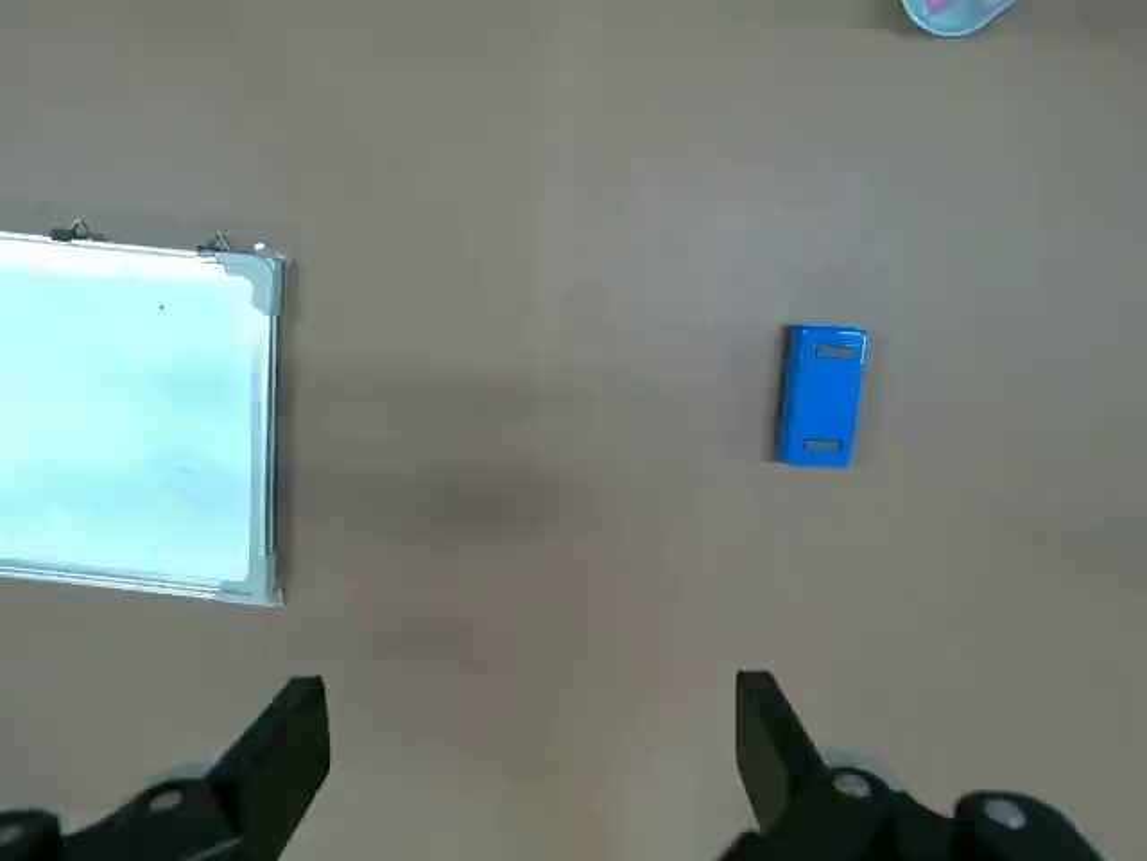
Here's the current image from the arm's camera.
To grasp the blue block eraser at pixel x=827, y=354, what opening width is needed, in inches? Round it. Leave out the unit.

2

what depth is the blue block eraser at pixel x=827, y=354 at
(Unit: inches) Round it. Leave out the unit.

21

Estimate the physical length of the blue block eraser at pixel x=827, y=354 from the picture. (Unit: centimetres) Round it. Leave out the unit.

11

